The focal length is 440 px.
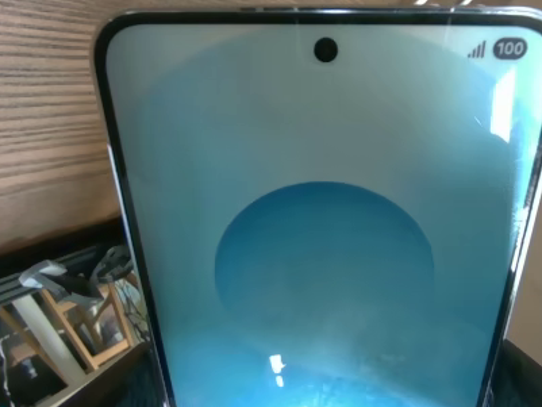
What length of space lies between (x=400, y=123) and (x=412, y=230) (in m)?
0.02

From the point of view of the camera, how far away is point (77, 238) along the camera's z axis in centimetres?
40.9

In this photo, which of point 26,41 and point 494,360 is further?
point 26,41

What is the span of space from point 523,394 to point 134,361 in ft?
0.24

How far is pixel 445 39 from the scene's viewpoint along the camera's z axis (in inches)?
2.49

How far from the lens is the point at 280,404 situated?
0.320 feet

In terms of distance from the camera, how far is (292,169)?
0.08 metres

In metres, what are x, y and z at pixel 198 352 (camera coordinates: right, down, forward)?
(-0.015, 0.032, 0.095)

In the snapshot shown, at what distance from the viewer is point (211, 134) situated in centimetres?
7.6

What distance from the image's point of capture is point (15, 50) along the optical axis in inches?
8.15

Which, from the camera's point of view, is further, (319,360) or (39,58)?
(39,58)

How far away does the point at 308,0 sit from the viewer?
318 mm

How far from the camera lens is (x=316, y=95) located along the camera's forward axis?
0.07 m

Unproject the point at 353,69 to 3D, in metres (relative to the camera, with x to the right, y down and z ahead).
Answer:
(0.013, -0.021, 0.067)

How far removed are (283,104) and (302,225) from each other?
0.072 ft

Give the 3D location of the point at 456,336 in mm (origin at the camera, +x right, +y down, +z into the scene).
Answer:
(37, 27, 84)

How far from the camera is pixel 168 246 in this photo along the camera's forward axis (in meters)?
0.09

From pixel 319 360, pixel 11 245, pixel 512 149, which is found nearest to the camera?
pixel 512 149

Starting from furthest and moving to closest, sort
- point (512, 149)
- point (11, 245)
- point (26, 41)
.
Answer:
1. point (11, 245)
2. point (26, 41)
3. point (512, 149)

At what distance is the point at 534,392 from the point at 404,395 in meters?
0.03

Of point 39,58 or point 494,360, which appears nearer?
point 494,360

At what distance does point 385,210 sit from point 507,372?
0.04m
